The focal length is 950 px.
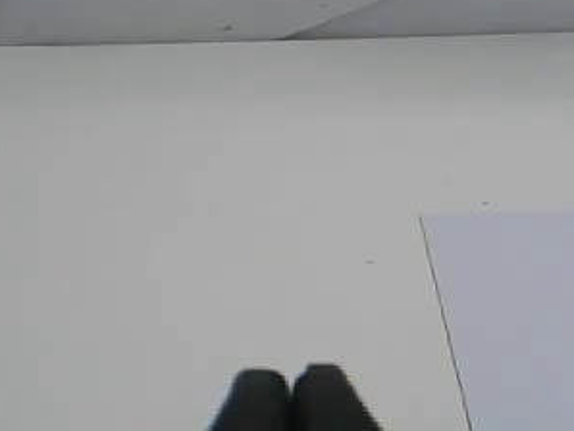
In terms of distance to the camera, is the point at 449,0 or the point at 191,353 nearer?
the point at 191,353

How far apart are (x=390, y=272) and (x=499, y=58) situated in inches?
10.54

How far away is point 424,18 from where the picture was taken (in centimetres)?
70.8

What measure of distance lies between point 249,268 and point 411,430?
126 millimetres

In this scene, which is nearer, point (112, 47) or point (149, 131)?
point (149, 131)

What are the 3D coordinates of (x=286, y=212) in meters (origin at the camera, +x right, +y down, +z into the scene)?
(-0.001, -0.002, 0.500)

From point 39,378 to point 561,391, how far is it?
0.708ft

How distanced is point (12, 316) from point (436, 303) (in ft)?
0.636

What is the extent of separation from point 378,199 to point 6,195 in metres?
0.203

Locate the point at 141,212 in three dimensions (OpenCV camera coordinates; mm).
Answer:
(-77, -2, 503)

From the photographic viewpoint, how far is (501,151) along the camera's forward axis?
55.2 cm

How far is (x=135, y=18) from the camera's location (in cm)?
69.9

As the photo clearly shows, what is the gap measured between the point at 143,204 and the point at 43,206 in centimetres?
5.4

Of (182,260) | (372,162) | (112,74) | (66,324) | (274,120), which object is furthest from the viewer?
(112,74)

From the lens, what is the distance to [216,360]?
1.327 feet

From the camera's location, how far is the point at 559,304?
0.432 metres

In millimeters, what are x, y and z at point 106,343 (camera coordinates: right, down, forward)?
(-79, 56, 417)

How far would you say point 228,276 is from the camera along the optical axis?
0.454 metres

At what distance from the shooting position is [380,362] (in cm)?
40.2

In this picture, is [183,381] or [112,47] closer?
[183,381]

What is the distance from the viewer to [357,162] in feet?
1.779

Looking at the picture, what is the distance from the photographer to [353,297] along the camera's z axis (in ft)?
1.443

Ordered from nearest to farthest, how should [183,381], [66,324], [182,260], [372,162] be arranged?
1. [183,381]
2. [66,324]
3. [182,260]
4. [372,162]
